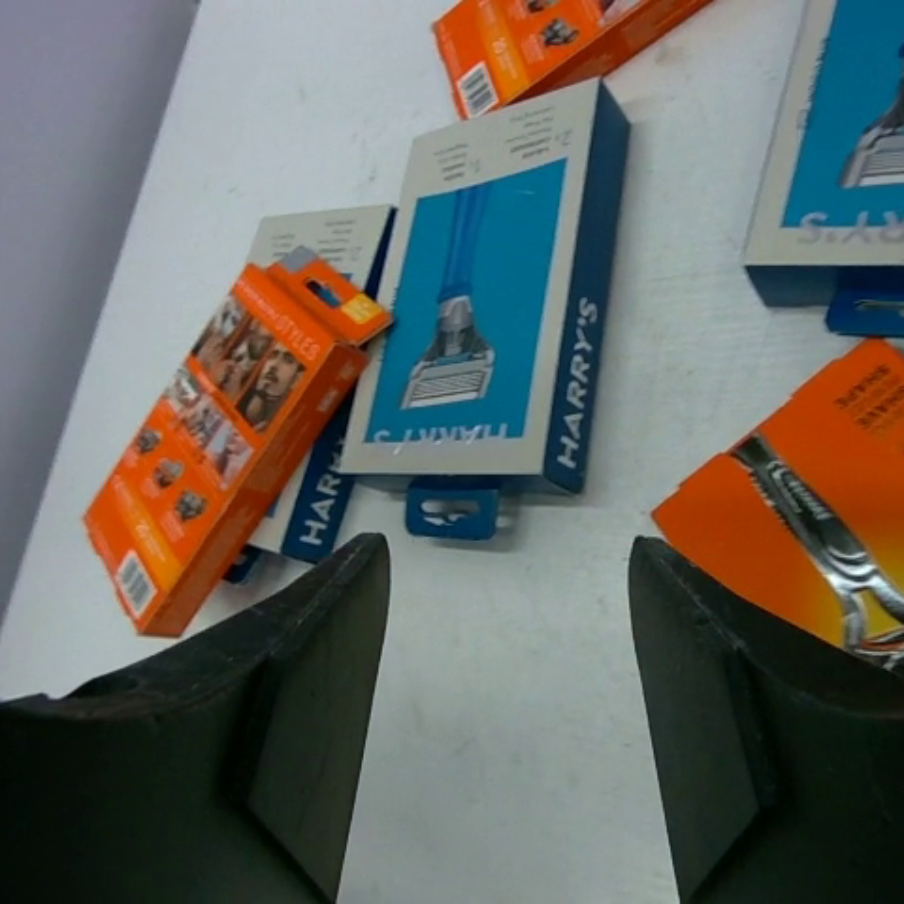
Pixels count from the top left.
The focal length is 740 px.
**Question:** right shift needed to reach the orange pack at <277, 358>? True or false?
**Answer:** False.

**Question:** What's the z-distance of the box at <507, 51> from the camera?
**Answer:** 38.9 cm.

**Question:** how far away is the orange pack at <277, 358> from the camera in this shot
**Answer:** 35.8 cm.

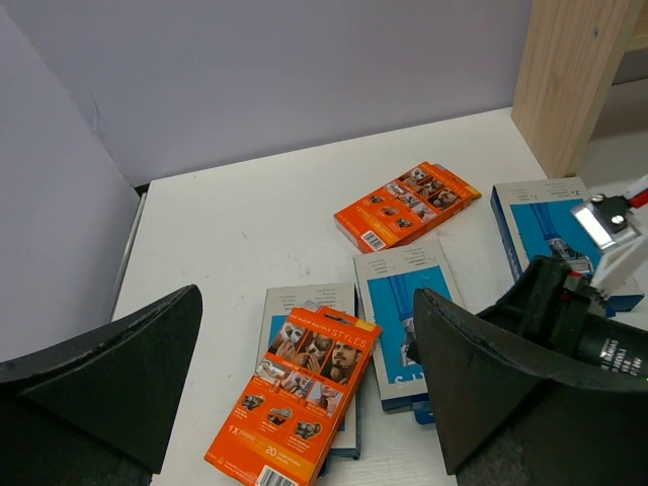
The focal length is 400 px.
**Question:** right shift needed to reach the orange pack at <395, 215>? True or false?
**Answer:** True.

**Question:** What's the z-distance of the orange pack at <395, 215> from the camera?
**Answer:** 55.9 cm.

